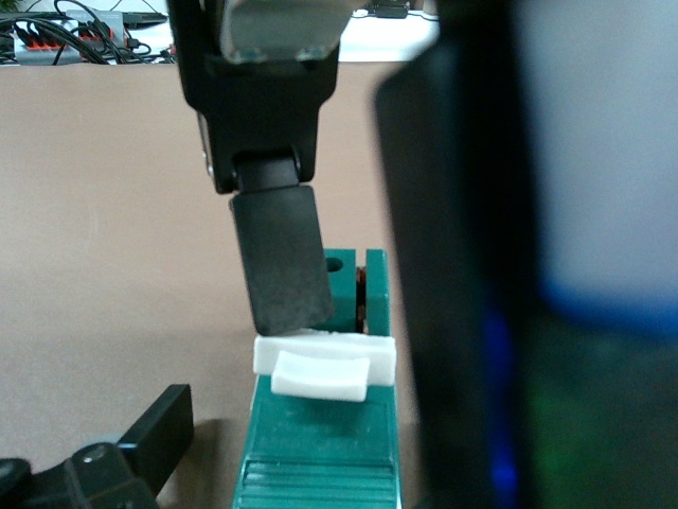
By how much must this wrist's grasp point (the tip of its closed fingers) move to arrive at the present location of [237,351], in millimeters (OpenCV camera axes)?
(-35, -22, 13)

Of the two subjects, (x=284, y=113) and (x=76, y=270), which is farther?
(x=76, y=270)

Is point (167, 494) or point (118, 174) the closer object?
point (167, 494)

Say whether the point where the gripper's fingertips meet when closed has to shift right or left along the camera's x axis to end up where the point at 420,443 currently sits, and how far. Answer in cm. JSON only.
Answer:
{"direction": "right", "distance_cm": 3.8}

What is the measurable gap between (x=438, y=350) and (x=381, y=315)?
0.044m

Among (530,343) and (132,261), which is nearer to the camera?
(530,343)

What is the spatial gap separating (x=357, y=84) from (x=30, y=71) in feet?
1.547

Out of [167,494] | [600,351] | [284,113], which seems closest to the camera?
[284,113]

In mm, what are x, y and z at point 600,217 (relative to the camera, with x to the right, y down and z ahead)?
(129, -21, 205)

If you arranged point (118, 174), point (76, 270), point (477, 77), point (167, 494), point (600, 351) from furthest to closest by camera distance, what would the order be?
point (118, 174) → point (76, 270) → point (477, 77) → point (600, 351) → point (167, 494)

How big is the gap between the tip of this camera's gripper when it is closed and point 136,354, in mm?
82

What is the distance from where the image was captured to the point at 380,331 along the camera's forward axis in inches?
5.34

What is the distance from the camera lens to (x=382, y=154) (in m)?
0.259

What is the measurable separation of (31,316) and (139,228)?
7.9 centimetres

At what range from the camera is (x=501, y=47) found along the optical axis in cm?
19.5

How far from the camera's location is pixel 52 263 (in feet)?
0.743

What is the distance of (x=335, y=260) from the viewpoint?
0.152 m

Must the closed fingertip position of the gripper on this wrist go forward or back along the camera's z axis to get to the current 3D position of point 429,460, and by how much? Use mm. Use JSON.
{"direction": "back", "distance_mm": 26}

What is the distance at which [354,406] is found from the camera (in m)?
0.122

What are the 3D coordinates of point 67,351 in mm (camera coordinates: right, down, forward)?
(-120, 40, 177)

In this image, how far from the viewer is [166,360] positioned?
173mm

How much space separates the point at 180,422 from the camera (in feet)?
0.453

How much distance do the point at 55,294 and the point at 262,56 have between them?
18.3cm

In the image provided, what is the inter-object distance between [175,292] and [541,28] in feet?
0.726

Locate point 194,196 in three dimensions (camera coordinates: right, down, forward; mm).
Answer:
(-104, -44, 287)

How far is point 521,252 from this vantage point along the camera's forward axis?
0.197m

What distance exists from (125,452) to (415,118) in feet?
0.645
